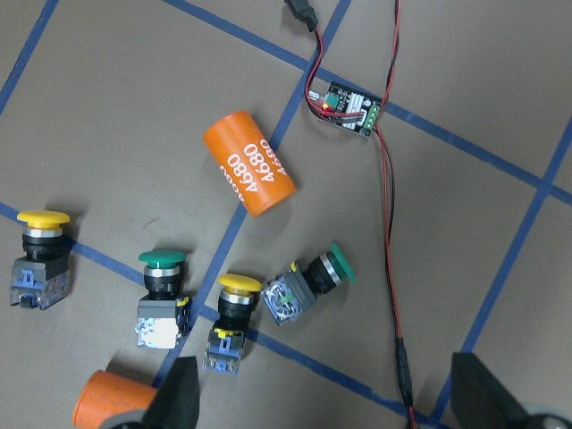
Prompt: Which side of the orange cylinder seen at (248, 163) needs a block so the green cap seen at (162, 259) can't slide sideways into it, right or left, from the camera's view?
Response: Left.

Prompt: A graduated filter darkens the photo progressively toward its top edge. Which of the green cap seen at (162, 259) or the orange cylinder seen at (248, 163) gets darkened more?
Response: The orange cylinder.

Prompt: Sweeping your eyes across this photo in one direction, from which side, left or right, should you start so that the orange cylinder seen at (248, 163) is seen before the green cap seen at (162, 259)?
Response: Right.

